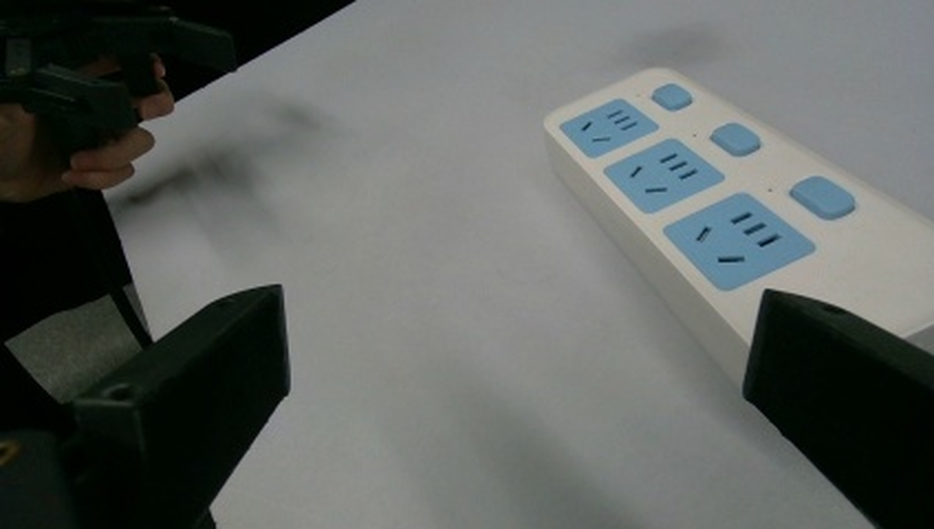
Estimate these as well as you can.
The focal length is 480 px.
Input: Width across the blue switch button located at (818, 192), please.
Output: It measures about 18mm.
